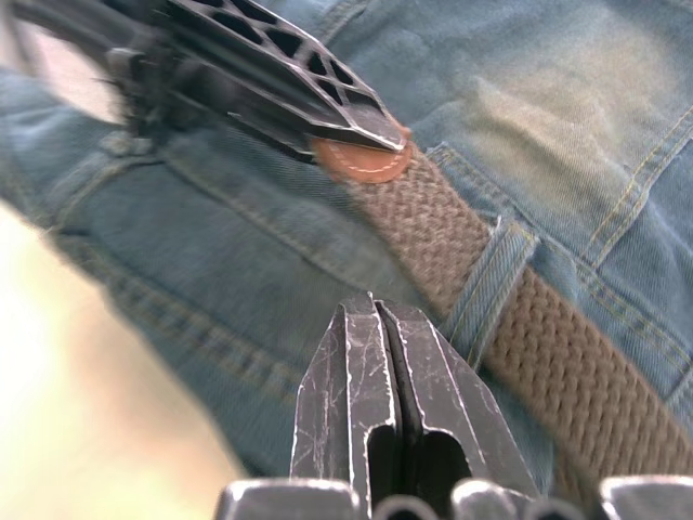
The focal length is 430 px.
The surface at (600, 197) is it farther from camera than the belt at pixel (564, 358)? yes
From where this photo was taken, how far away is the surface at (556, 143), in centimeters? about 21.2 cm
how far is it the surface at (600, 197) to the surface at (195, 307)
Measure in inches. about 7.4 in
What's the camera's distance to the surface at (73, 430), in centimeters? about 15.7 cm
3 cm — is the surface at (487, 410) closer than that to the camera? no
